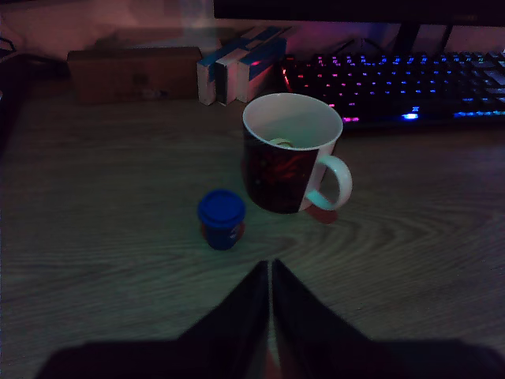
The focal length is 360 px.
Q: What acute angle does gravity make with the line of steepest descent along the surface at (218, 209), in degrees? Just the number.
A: 89
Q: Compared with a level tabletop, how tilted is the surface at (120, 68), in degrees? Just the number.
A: 89
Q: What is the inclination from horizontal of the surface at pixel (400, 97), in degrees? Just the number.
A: 7
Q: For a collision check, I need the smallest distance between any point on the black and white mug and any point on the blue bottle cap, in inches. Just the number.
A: 1.2
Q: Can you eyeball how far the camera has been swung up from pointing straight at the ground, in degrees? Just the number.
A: 45
